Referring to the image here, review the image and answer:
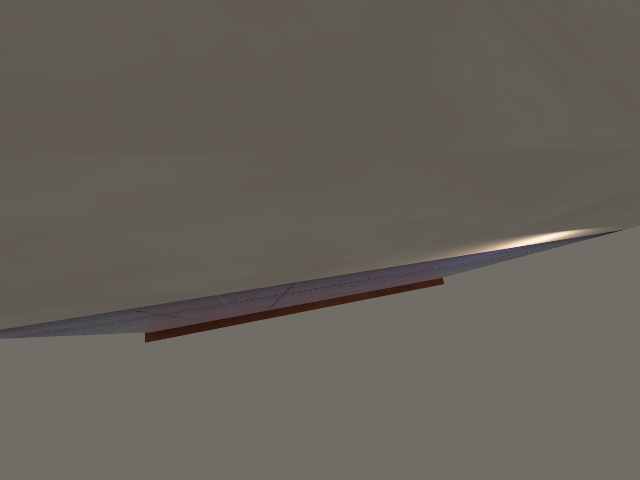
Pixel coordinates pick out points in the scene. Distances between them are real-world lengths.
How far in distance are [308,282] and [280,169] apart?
0.89 metres

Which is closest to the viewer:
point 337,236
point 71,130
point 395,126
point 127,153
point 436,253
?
point 71,130

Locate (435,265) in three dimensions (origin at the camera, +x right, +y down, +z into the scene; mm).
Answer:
(662, 146, 1482)

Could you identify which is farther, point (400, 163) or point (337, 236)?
point (337, 236)

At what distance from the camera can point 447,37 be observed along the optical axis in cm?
26.6

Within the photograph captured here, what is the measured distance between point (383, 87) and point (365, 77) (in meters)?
0.02

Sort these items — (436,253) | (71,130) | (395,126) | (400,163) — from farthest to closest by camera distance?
(436,253) → (400,163) → (395,126) → (71,130)

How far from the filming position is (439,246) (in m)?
0.86

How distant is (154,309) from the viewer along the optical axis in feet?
3.21

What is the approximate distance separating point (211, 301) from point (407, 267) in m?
0.92

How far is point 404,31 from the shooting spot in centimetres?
25.1

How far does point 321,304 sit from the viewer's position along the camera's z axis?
9.199ft

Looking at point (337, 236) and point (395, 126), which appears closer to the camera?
point (395, 126)

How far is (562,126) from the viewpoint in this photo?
26.8cm

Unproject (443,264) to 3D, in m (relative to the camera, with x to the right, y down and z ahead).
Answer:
(0.726, 0.144, 1.520)

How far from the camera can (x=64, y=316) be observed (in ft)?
2.47

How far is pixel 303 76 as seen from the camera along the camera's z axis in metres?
0.20

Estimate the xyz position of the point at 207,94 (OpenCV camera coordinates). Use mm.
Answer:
(-75, -97, 173)

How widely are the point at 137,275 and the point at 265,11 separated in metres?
0.48

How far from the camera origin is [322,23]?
8.85 inches

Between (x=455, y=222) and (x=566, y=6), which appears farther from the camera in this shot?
(x=455, y=222)

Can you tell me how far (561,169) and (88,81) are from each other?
55.3 cm

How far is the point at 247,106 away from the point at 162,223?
7.77 inches
